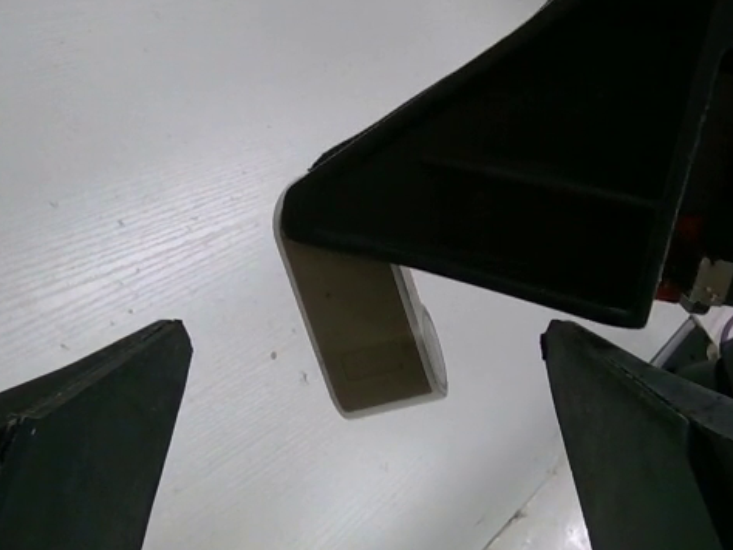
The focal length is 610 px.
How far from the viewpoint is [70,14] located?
1.452 feet

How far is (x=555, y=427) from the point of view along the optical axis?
528 millimetres

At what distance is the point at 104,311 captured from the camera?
385mm

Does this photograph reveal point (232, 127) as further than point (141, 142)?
Yes

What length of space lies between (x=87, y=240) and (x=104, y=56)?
0.147 metres

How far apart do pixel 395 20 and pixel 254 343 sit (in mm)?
374

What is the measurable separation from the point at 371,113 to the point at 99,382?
0.476 metres

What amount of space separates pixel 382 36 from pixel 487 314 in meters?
0.292

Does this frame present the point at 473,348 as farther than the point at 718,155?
Yes

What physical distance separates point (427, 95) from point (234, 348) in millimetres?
322

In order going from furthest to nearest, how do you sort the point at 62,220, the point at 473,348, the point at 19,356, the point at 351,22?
the point at 351,22 → the point at 473,348 → the point at 62,220 → the point at 19,356

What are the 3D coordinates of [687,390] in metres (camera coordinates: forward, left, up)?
(0.095, -0.052, -0.019)

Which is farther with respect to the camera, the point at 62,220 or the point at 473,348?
the point at 473,348

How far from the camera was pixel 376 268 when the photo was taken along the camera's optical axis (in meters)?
0.140

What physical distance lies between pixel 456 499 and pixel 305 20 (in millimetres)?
432

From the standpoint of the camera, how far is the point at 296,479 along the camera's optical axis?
1.333ft

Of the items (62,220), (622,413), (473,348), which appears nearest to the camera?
(622,413)

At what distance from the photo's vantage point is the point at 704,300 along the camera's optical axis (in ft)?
0.378

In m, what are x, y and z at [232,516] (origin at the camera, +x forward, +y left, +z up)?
(0.380, 0.083, -0.150)

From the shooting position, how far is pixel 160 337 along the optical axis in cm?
13.5

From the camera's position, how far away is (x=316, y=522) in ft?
1.321

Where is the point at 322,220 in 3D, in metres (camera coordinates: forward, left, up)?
(0.135, 0.010, 0.012)

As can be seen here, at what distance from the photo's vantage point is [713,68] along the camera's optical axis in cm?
9.9
